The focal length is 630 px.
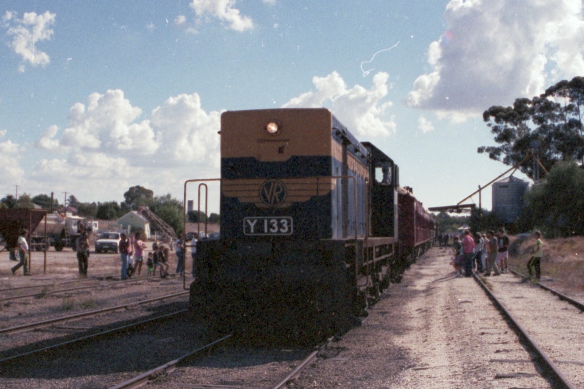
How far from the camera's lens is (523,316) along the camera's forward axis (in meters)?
12.0

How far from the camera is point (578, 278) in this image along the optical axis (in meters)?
21.7

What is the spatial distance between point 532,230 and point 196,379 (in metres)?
51.3

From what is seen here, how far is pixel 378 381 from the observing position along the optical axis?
686cm

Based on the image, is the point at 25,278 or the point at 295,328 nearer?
the point at 295,328

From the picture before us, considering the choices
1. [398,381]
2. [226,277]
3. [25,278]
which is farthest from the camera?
[25,278]

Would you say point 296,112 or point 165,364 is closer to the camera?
point 165,364

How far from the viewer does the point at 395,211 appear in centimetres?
1517

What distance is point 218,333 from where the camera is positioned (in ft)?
30.9

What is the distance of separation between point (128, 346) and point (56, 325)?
2504mm

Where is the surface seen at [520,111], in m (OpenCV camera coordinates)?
(21.01, -7.61, 59.36)

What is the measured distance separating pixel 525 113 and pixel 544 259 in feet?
98.6

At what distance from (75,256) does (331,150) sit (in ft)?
106

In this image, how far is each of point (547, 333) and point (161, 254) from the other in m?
15.4

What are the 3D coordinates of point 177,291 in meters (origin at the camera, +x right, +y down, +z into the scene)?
(-3.12, 2.63, 17.08)

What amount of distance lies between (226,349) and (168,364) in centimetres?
167

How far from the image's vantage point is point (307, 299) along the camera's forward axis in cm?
888

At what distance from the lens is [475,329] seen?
1053 cm

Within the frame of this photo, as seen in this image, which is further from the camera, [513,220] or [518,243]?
[513,220]

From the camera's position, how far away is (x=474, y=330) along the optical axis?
1046cm

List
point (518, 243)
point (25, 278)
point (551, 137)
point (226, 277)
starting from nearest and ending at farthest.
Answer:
point (226, 277), point (25, 278), point (518, 243), point (551, 137)

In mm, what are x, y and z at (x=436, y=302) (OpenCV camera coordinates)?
(3350, 2505, 14904)

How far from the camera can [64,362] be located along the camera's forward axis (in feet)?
24.5
